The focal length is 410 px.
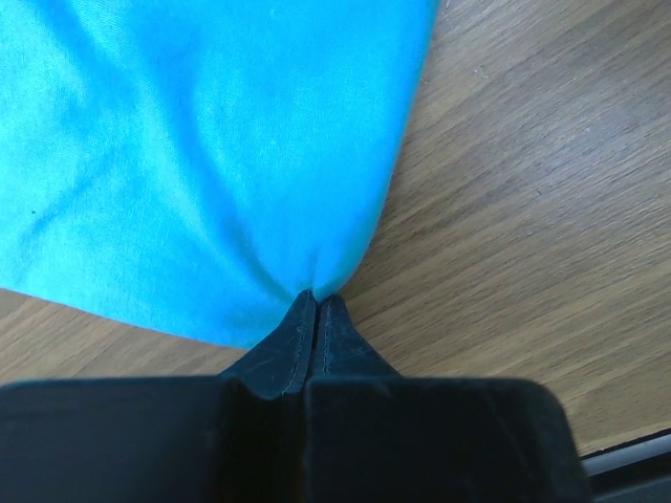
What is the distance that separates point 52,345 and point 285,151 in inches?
5.47

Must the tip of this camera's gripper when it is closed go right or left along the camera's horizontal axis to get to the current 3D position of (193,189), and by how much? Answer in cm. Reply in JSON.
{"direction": "left", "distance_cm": 4.3}

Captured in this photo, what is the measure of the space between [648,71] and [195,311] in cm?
16.5

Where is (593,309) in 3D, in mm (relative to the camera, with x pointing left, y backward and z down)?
(-87, -139, 18)

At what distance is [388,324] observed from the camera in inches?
5.97

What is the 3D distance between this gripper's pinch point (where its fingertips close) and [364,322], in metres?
0.018

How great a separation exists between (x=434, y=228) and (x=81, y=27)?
0.420 feet

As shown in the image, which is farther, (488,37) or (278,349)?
(488,37)

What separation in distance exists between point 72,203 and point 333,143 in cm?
9.8

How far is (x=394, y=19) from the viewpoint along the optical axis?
11.4 centimetres

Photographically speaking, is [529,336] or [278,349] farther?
[529,336]

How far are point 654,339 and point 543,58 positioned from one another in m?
0.101

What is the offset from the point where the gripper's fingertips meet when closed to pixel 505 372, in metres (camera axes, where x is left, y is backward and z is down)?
(-0.068, -0.002, 0.026)

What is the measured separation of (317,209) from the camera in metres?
0.136

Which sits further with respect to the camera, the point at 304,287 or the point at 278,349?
the point at 304,287

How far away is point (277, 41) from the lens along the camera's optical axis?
0.394ft

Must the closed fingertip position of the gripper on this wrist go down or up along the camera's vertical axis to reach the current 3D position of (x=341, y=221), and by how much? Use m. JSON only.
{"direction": "up", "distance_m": 0.028}

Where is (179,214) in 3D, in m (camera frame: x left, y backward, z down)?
(0.055, -0.143, -0.015)

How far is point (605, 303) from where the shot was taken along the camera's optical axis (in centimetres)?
13.8

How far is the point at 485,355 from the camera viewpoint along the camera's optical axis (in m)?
0.150

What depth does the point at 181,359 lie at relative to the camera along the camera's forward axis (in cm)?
17.1

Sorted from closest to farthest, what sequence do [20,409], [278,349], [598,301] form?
[20,409] < [278,349] < [598,301]

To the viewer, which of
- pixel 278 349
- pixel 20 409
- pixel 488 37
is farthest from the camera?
pixel 488 37

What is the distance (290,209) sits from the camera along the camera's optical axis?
0.137 meters

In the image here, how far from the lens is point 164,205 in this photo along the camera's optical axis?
5.62 inches

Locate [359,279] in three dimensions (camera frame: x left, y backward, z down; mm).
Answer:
(-7, -147, 8)

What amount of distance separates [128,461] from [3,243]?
0.562ft
